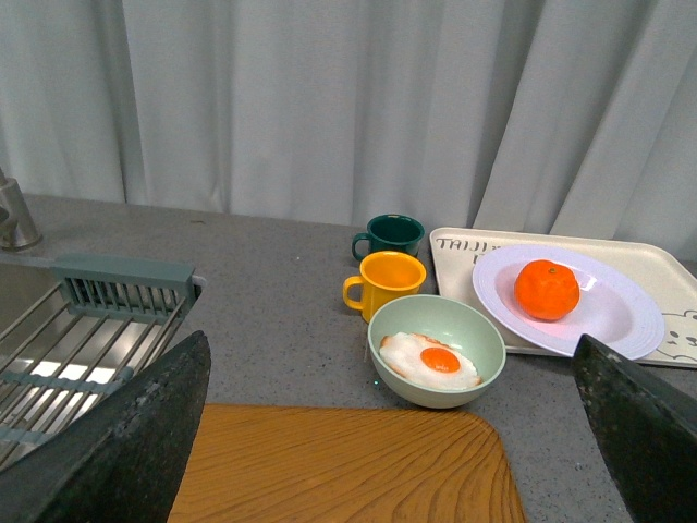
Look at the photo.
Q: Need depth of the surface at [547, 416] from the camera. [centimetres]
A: 42.7 centimetres.
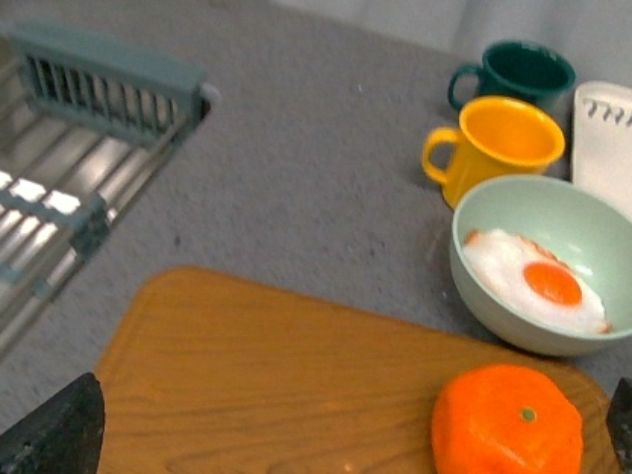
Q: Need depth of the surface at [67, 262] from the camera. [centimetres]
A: 46.0 centimetres.
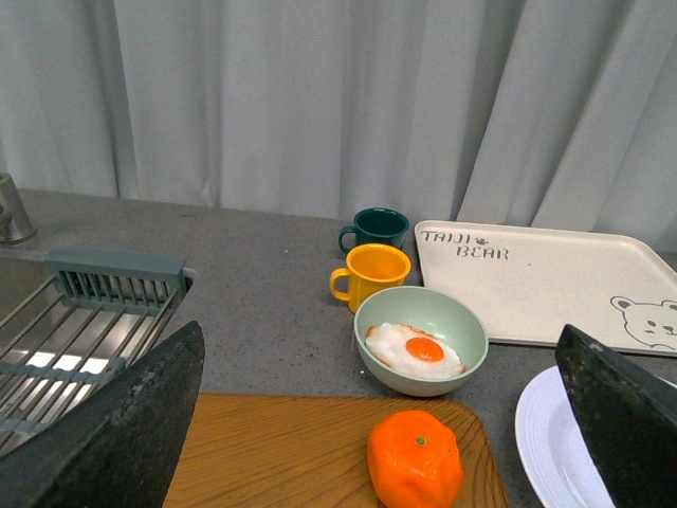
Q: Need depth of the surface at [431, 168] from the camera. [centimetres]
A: 65.6 centimetres.
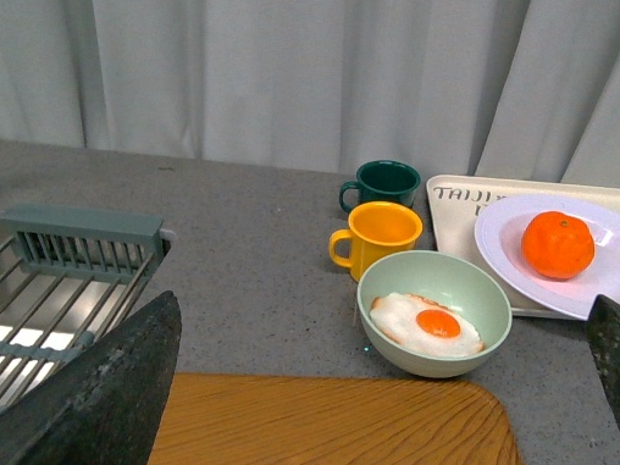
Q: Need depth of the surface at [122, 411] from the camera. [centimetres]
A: 7.9 centimetres.
